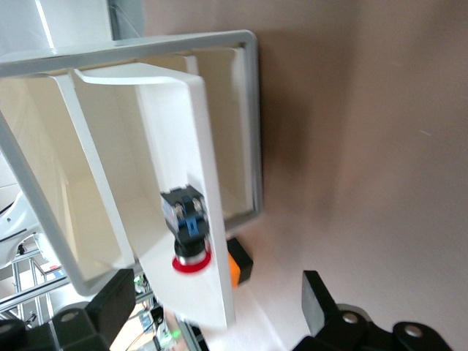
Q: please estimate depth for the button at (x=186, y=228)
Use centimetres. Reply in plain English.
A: Somewhere near 25.6 centimeters.
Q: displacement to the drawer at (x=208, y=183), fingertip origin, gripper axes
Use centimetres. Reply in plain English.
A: 1.1 centimeters to the left, 5.4 centimeters up and 5.3 centimeters forward to get there.
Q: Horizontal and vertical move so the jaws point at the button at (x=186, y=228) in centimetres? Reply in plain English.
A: Just 3.5 centimeters to the left and 0.9 centimeters up.
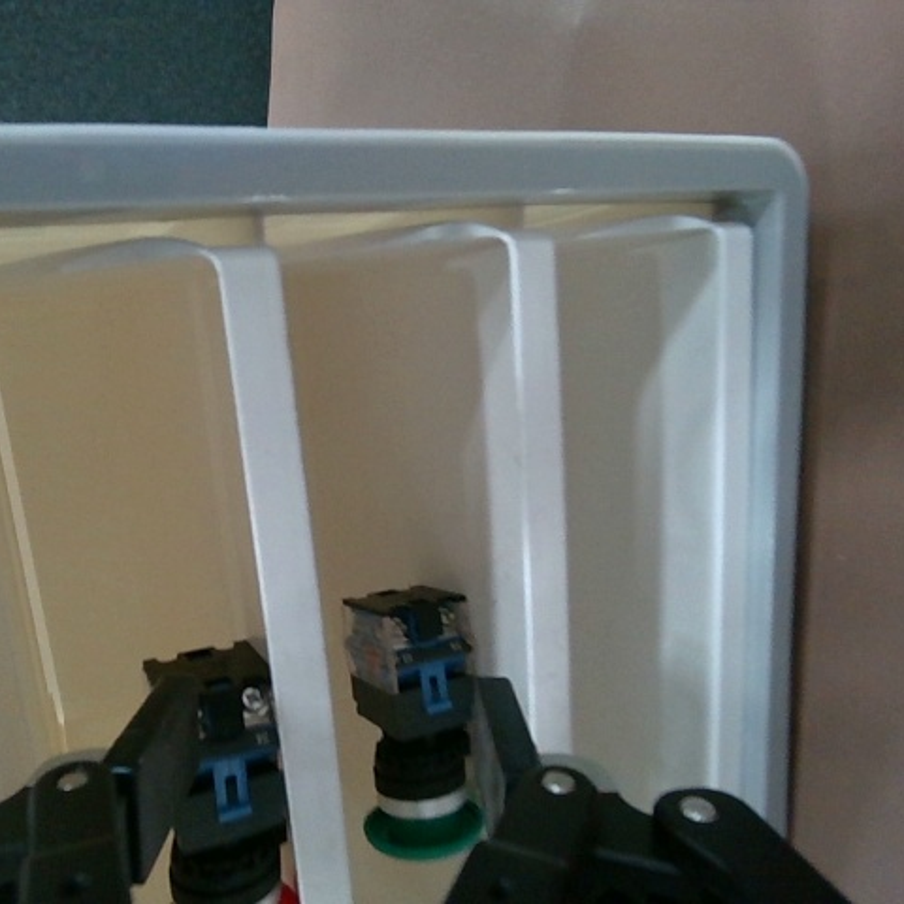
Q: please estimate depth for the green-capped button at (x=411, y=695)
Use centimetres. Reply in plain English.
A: Somewhere near 21.9 centimeters.
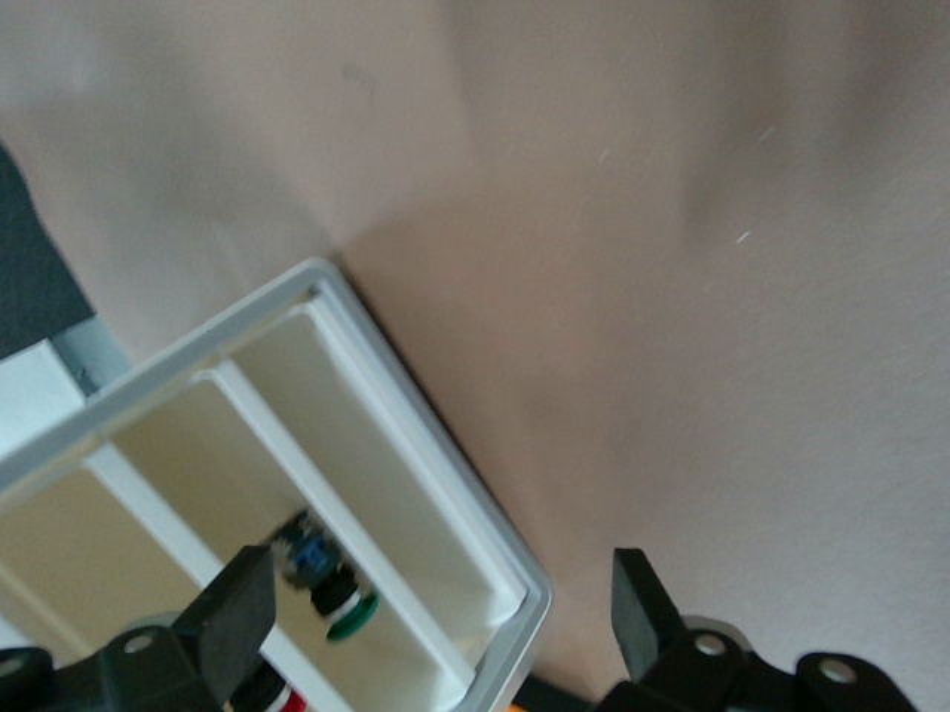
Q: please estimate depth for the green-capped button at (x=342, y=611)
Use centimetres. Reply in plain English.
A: Somewhere near 35.1 centimeters.
